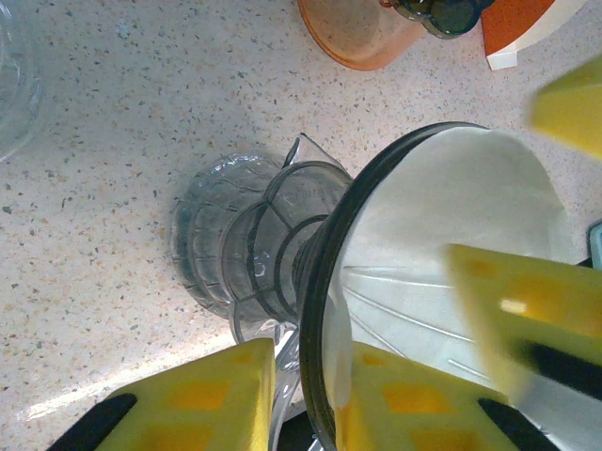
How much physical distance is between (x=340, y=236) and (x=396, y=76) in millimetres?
278

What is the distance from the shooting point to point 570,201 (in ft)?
1.544

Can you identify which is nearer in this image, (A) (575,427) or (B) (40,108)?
(A) (575,427)

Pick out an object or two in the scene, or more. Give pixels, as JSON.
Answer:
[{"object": "glass carafe", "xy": [234, 244]}]

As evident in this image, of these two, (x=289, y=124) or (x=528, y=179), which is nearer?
(x=528, y=179)

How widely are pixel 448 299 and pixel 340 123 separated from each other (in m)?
0.182

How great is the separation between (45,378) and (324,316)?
8.04 inches

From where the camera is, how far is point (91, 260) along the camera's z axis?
20.8 centimetres

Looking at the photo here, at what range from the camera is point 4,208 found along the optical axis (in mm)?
187

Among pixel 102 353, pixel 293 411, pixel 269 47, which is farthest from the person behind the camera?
pixel 293 411

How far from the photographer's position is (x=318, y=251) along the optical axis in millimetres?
77

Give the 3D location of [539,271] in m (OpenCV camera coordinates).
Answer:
(0.052, 0.010, 0.080)

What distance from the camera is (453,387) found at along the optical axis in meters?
0.066

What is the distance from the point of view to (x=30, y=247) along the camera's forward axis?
0.635ft

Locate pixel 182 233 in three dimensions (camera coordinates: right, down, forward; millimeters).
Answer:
(-75, 5, 232)

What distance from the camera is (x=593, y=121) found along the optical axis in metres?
0.116

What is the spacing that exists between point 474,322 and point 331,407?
0.122 ft

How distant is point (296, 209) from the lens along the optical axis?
5.94 inches
